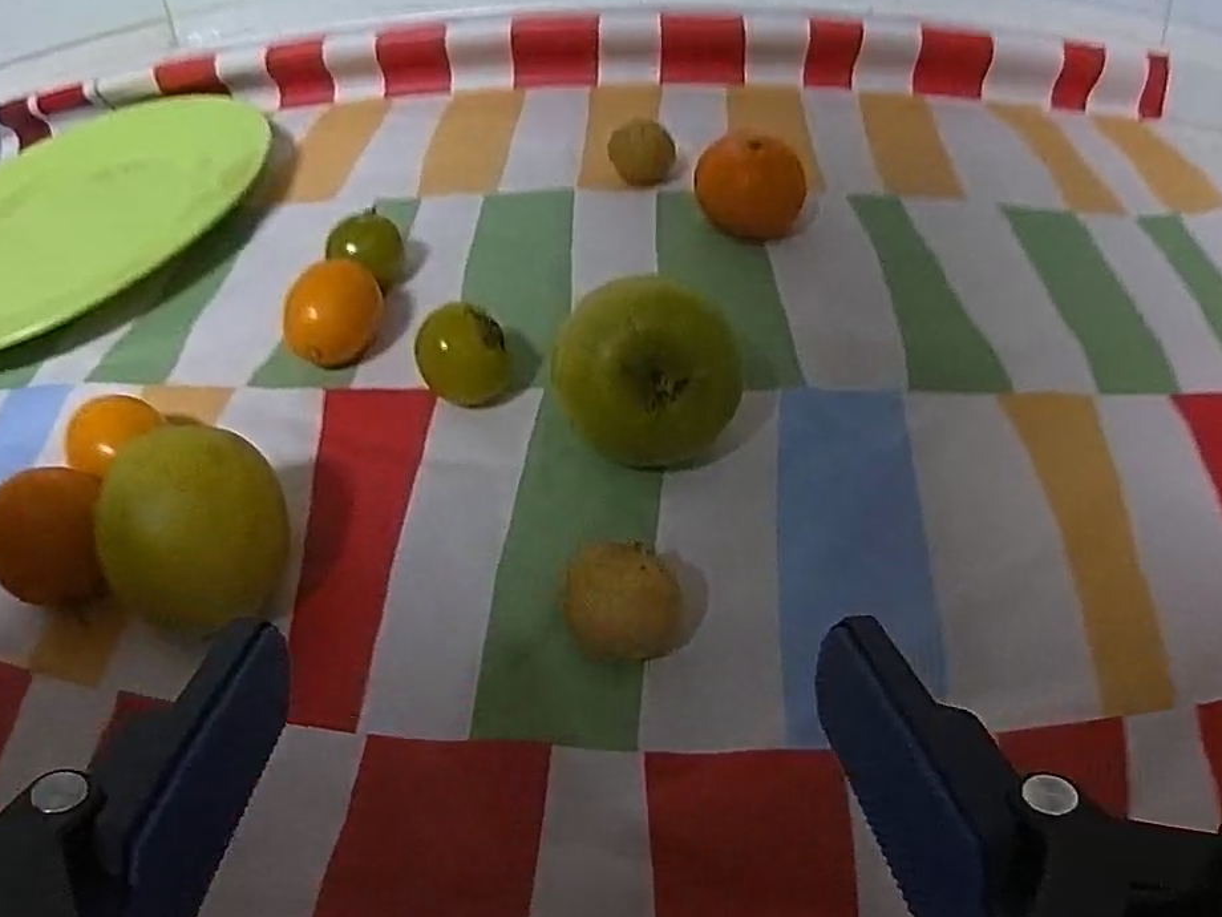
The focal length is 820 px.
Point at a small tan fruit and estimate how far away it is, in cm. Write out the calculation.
Location: (624, 600)
Edges: (562, 602), (686, 602)
Size in the image = 686 − 562 = 124 px
Actual size ≈ 2.7 cm
Distance from the camera = focal length × actual size ÷ size in the image = 820 × 2.7 ÷ 124 = 17.9 cm
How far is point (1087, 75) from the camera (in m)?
0.36
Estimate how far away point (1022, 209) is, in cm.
30.2
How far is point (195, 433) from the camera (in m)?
0.18
